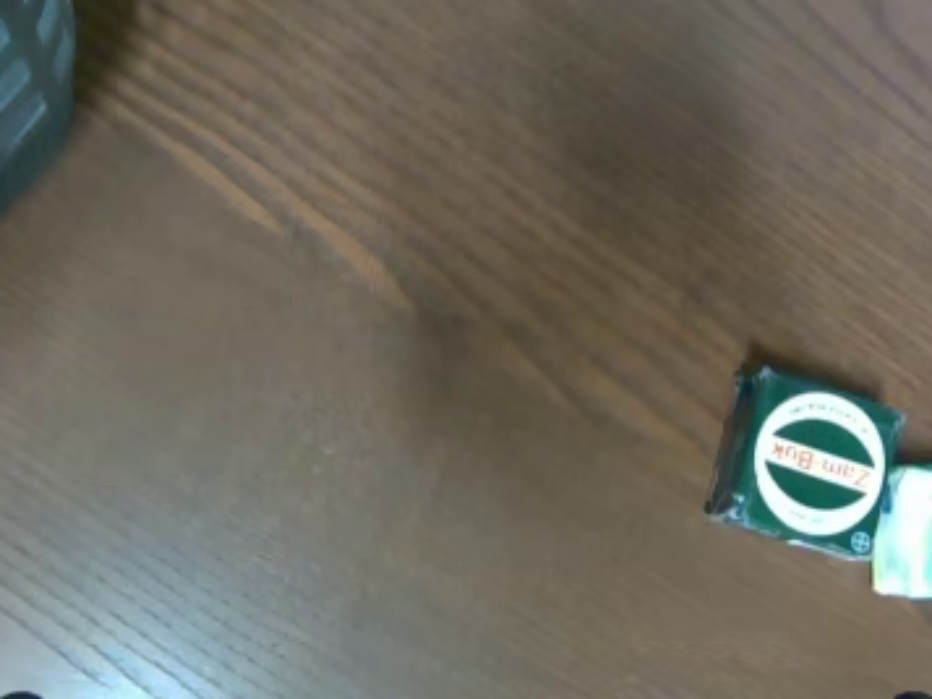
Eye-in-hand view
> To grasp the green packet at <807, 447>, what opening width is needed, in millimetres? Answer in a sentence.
To grasp the green packet at <807, 447>, the gripper must open about 64mm.
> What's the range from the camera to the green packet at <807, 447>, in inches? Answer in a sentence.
From where the picture was taken, the green packet at <807, 447> is about 13.0in away.
